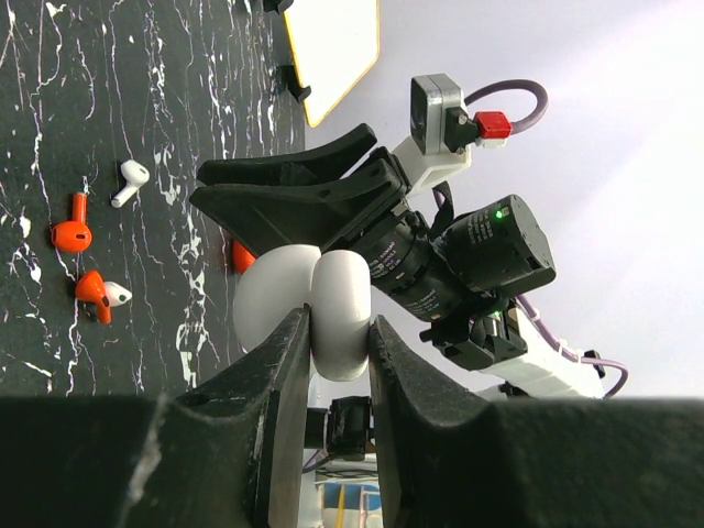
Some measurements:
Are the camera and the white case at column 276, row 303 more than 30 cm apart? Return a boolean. False
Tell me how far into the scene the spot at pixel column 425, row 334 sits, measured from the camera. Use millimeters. 373 mm.
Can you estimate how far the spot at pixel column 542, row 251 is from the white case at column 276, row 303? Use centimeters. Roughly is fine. 22 cm.
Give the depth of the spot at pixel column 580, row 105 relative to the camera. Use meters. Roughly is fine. 0.78 m.
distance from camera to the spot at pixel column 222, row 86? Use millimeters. 416 mm.
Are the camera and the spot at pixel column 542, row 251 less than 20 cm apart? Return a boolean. False
